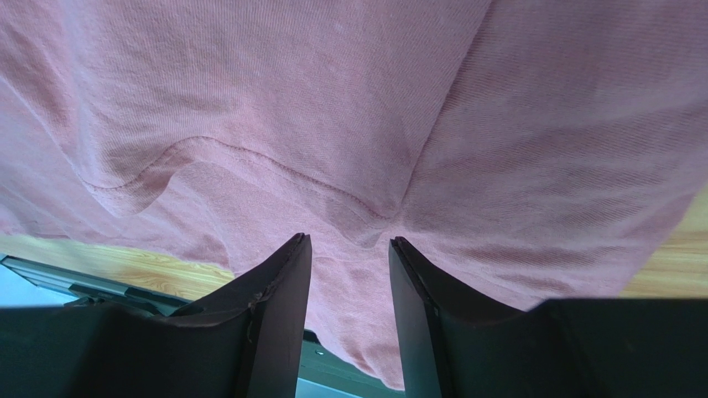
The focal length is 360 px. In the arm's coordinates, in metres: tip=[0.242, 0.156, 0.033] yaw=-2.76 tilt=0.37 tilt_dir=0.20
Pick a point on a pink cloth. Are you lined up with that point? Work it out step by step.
Pink cloth: at (332, 100)
Going straight down, the gripper lands at: (359, 213)
Gap right in the picture ~ -0.011 m
Gap up in the picture ~ 0.053 m
Picture right, in the arm's axes = (cos(yaw), sin(yaw)) = (cos(-2.76), sin(-2.76)) = (-0.928, -0.372)
Picture up, in the arm's axes = (-sin(yaw), cos(yaw)) = (0.372, -0.928)
Move = gap right * picture right + gap up * picture up = -0.011 * (-0.928, -0.372) + 0.053 * (0.372, -0.928) = (0.030, -0.045) m
Target = tip + move = (0.242, 0.156) + (0.030, -0.045) = (0.272, 0.111) m
Distance to move = sqrt(0.030**2 + (-0.045)**2) = 0.054 m
Lined up (within 0.02 m)? 0.054 >= 0.02, so no
